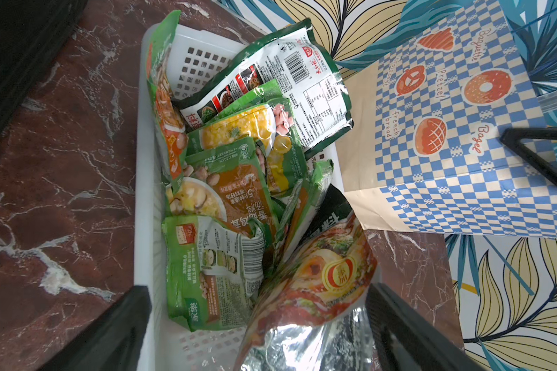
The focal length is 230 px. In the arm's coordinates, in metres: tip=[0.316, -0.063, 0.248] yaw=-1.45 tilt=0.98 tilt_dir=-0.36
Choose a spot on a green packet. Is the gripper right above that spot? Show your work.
Green packet: at (215, 255)
Spot straight below the gripper: (144, 269)
Gap right in the image ≈ 0.059 m
Gap up in the image ≈ 0.013 m
Image right, in the arm's axes = (cos(yaw), sin(yaw)) = (cos(-1.45), sin(-1.45)) = (0.121, -0.993)
Image up, in the arm's axes = (-sin(yaw), cos(yaw)) = (0.993, 0.121)
Move = gap right · image right + gap up · image up = 0.059 · (0.121, -0.993) + 0.013 · (0.993, 0.121) = (0.020, -0.057) m
Target = tip + move = (0.316, -0.063) + (0.020, -0.057) = (0.336, -0.120) m
Length of the move = √(0.020² + (-0.057)²) = 0.060 m
Lined up (within 0.02 m)? 0.060 ≥ 0.02, so no
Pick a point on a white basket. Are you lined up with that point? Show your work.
White basket: at (175, 349)
Spot straight below the gripper: (144, 269)
Gap right in the image ≈ 0.033 m
Gap up in the image ≈ -0.073 m
Image right, in the arm's axes = (cos(yaw), sin(yaw)) = (cos(-1.45), sin(-1.45)) = (0.121, -0.993)
Image up, in the arm's axes = (-sin(yaw), cos(yaw)) = (0.993, 0.121)
Move = gap right · image right + gap up · image up = 0.033 · (0.121, -0.993) + (-0.073) · (0.993, 0.121) = (-0.068, -0.042) m
Target = tip + move = (0.316, -0.063) + (-0.068, -0.042) = (0.248, -0.105) m
Length of the move = √((-0.068)² + (-0.042)²) = 0.080 m
Lined up (within 0.02 m)? 0.080 ≥ 0.02, so no
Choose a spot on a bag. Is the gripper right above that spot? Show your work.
Bag: at (431, 174)
Spot straight below the gripper: (144, 269)
Gap right in the image ≈ 0.258 m
Gap up in the image ≈ 0.096 m
Image right, in the arm's axes = (cos(yaw), sin(yaw)) = (cos(-1.45), sin(-1.45)) = (0.121, -0.993)
Image up, in the arm's axes = (-sin(yaw), cos(yaw)) = (0.993, 0.121)
Move = gap right · image right + gap up · image up = 0.258 · (0.121, -0.993) + 0.096 · (0.993, 0.121) = (0.127, -0.245) m
Target = tip + move = (0.316, -0.063) + (0.127, -0.245) = (0.443, -0.308) m
Length of the move = √(0.127² + (-0.245)²) = 0.276 m
Lined up (within 0.02 m)? 0.276 ≥ 0.02, so no
